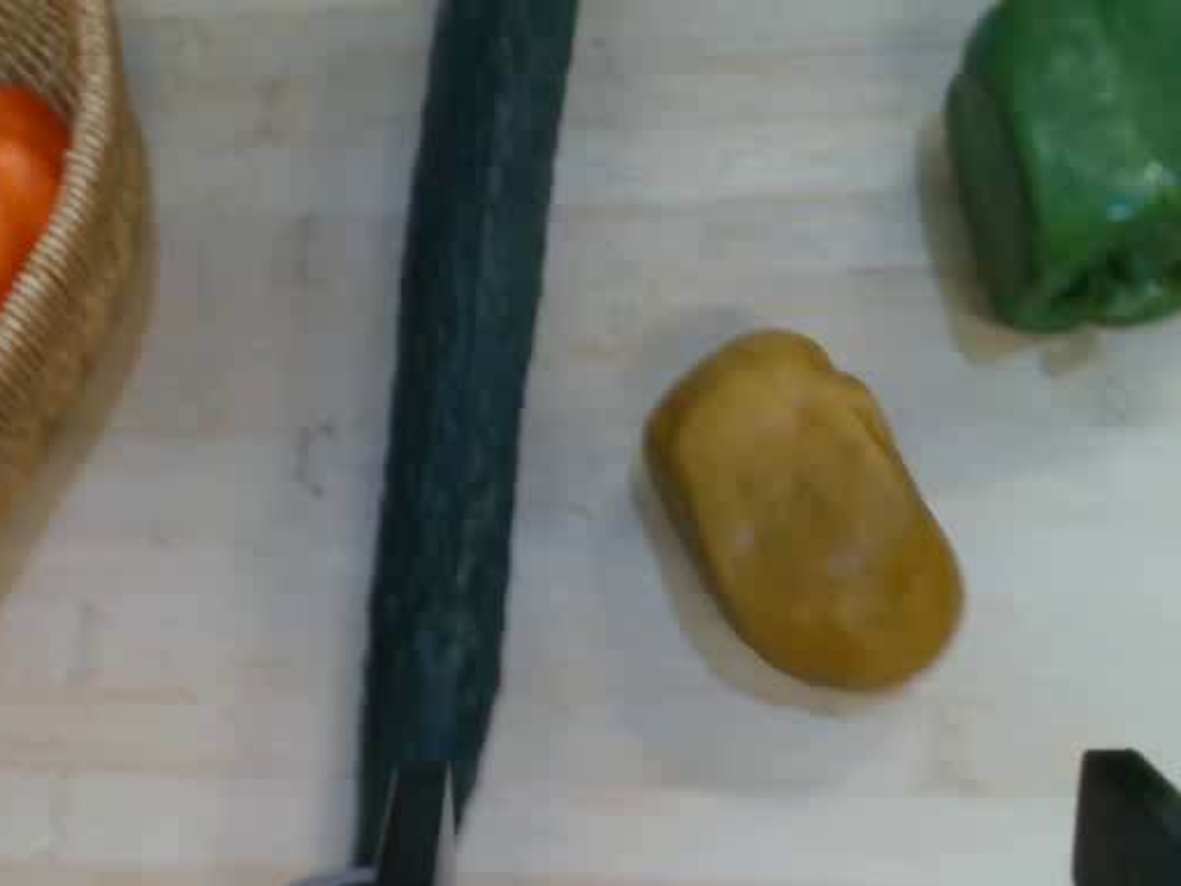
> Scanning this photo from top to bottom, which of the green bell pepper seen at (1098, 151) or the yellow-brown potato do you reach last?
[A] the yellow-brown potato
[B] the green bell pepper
A
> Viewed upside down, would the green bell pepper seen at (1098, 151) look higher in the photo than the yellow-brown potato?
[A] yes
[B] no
B
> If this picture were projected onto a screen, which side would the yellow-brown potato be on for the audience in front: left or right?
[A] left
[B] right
B
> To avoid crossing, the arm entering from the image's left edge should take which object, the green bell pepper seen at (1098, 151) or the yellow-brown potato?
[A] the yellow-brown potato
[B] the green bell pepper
A
